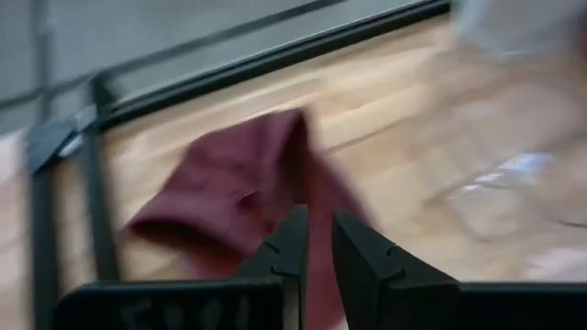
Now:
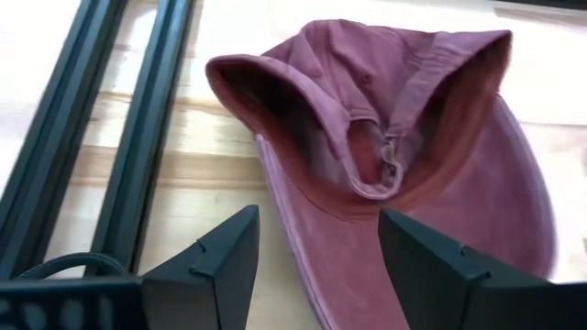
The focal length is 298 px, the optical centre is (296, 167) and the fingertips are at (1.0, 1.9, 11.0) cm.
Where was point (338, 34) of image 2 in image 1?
[211, 145]
